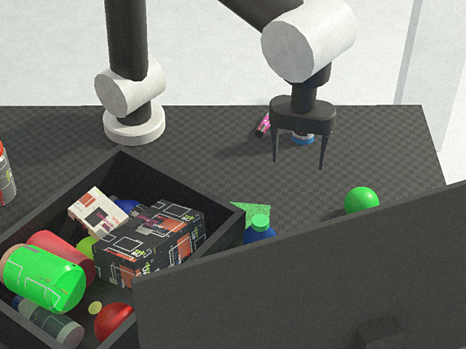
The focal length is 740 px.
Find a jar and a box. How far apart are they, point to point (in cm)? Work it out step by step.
Jar: pixel (42, 278), depth ≈ 114.8 cm
Box: pixel (149, 243), depth ≈ 119.6 cm
Gap across the image ≈ 16.7 cm
Depth gap = 119.6 − 114.8 = 4.8 cm
Distance = √(gap across the image² + depth gap²) = √(16.7² + 4.8²) = 17.4 cm
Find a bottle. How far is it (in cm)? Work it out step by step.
Pixel: (50, 322)
Opposite edges: (16, 295), (80, 341)
Apparent size = √((80 − 16)² + (341 − 295)²) = 79 px
True size ≈ 13.7 cm
Distance = focal length × true size ÷ apparent size = 740 × 13.7 ÷ 79 = 128.3 cm
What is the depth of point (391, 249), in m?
0.85
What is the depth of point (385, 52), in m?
3.03
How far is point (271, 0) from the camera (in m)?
1.14
